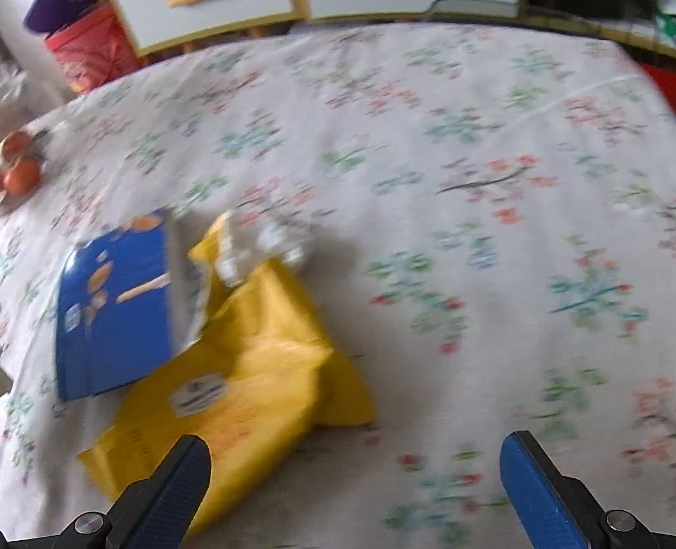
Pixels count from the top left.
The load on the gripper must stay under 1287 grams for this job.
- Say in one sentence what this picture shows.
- A crumpled packet and a box lie on a table covered with a flowery cloth, with two gripper fingers at the bottom edge.
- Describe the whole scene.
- A table is covered with a pale cloth printed with small flowers and leafy sprigs. A soft packet and a box lie close together on the left, and some round orange-red items are at the far left edge. The tips of a gripper show at the bottom, and there are pale panels beyond the table.
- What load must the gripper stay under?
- It must stay under 1287 grams.
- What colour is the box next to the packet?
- Mostly blue
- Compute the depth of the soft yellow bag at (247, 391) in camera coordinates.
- roughly 4.9 inches
